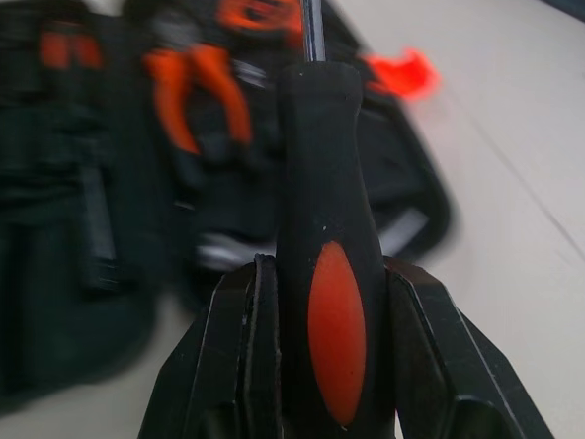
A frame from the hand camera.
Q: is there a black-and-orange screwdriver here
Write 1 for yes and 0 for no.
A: 1
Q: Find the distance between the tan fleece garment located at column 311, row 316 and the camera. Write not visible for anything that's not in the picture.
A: not visible
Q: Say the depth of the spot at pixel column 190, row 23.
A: about 253 millimetres
